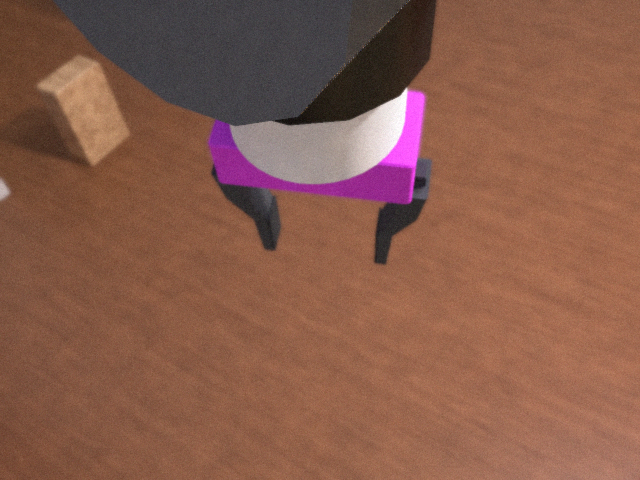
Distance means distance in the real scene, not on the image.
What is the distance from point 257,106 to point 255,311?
161.7cm

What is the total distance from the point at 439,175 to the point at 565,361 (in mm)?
669

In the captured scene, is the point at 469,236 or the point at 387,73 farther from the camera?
the point at 469,236

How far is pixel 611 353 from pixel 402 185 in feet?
4.76

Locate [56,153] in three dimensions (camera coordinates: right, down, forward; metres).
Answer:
(-0.876, -0.287, 2.306)

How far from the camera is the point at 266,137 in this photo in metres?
0.23

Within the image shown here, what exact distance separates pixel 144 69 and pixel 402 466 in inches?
54.32

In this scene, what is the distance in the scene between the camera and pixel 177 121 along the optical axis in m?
2.33

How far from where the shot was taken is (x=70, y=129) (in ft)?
6.98

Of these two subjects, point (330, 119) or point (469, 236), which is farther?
point (469, 236)

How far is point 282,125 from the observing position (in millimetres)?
223

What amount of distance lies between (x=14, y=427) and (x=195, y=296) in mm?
524

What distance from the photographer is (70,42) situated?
277.4cm

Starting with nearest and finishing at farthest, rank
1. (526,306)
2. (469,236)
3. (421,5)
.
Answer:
(421,5) < (526,306) < (469,236)

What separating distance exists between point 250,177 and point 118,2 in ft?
0.38

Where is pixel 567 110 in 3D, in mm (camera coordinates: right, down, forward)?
(751, -393, 2104)

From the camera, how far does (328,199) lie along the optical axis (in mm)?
1990

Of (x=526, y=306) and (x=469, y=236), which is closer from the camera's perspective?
(x=526, y=306)

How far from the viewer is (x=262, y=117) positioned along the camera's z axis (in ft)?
0.55

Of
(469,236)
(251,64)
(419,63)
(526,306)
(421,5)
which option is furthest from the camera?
(469,236)

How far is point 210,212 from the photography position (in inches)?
79.54

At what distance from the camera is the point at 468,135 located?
2090 mm

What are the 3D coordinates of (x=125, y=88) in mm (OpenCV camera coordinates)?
(-702, -547, 2505)
